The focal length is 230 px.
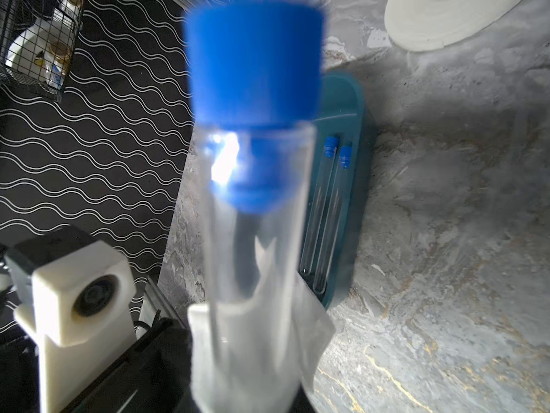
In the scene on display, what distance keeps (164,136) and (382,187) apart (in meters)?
0.573

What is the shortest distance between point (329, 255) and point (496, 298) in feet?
0.436

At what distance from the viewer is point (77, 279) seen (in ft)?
0.270

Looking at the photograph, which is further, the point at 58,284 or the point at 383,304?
the point at 383,304

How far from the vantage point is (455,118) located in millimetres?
224

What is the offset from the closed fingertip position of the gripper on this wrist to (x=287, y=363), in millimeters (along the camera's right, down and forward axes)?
(14, -7, -27)

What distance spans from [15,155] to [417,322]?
702mm

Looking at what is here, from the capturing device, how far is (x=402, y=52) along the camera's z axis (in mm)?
265

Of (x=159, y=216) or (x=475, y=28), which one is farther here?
(x=159, y=216)

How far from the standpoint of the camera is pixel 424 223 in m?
0.226

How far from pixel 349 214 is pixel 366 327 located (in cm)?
11.5

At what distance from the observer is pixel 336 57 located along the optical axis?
0.322 metres

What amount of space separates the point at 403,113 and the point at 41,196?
2.199ft

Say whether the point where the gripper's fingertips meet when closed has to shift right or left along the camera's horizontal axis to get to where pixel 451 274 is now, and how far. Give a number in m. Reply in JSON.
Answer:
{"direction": "right", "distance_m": 0.154}

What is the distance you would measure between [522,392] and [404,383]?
7.2cm

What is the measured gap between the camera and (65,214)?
1.574 feet

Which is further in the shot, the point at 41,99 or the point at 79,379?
the point at 41,99

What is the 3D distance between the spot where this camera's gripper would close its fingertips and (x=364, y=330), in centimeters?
19.1

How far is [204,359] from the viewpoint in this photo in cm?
7.3

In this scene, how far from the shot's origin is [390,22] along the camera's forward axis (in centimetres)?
26.8

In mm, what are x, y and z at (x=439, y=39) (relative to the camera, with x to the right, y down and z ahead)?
(155, -149, 237)

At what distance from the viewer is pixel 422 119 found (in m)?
0.241

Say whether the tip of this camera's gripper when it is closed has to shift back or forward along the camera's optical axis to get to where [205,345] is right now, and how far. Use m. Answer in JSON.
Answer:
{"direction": "back", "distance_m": 0.019}

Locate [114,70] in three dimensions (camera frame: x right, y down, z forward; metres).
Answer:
(-0.384, -0.304, 0.506)

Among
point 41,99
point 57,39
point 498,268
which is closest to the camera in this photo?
point 498,268

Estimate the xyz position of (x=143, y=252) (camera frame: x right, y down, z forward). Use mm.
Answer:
(-375, 121, 616)

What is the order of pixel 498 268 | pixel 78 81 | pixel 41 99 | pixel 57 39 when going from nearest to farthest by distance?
pixel 498 268 < pixel 57 39 < pixel 41 99 < pixel 78 81
